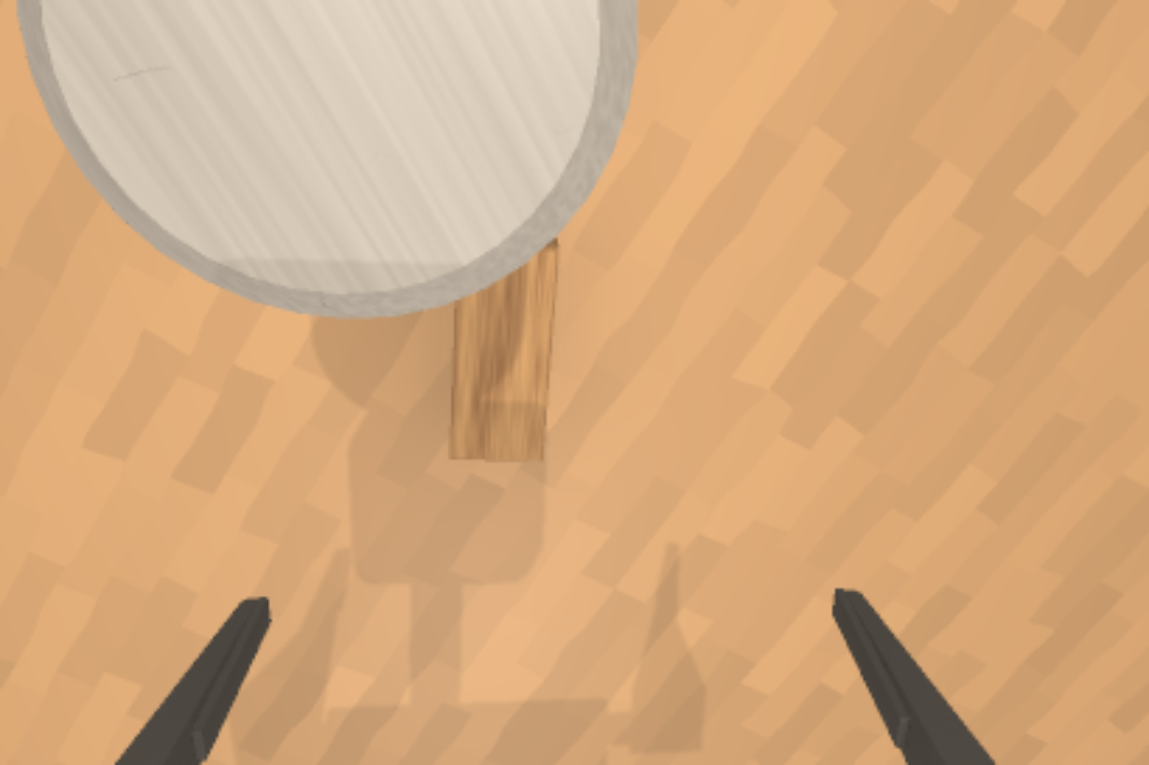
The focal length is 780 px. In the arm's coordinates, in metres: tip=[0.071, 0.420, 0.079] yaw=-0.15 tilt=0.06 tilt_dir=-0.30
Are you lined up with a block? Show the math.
Block: pixel (505, 362)
Where the gripper would land: (533, 386)
Gap right in the image ≈ -0.007 m
Gap up in the image ≈ 0.007 m
Image right, in the arm's axes = (cos(yaw), sin(yaw)) = (cos(-0.15), sin(-0.15)) = (0.989, -0.149)
Image up, in the arm's axes = (-sin(yaw), cos(yaw)) = (0.149, 0.989)
Move = gap right × image right + gap up × image up = -0.007 × (0.989, -0.149) + 0.007 × (0.149, 0.989) = (-0.006, 0.008) m
Goal = tip + move = (0.071, 0.420) + (-0.006, 0.008) = (0.065, 0.428) m
Distance to move = √((-0.006)² + 0.008²) = 0.010 m
Lined up (within 0.02 m)? 0.010 < 0.02, so yes
